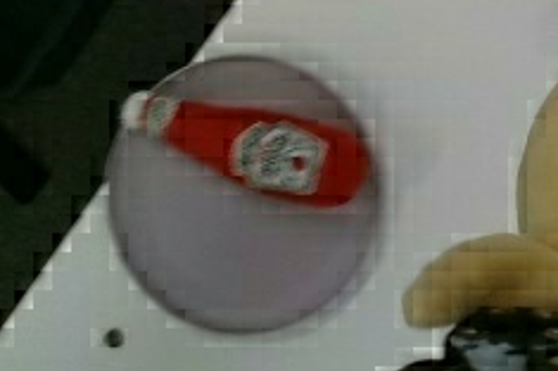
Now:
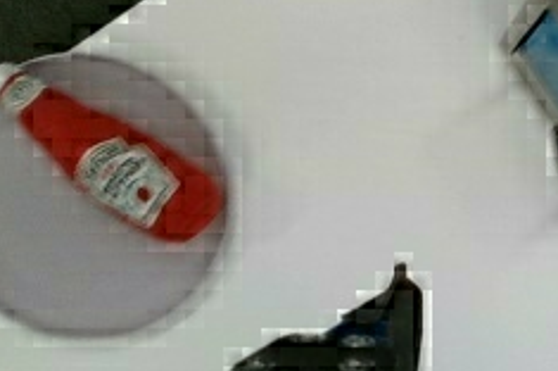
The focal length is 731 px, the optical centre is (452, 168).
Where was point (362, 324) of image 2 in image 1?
on the gripper
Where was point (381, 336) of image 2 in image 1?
on the gripper
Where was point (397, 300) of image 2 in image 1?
on the gripper
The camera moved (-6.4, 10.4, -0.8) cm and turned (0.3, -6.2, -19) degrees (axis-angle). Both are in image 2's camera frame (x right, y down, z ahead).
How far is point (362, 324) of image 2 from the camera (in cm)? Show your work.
In image 1: it moves with the camera, so can't triangulate
Estimated depth ~ 13.0 cm
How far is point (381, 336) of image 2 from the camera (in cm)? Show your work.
In image 1: it moves with the camera, so can't triangulate
Estimated depth ~ 12.7 cm
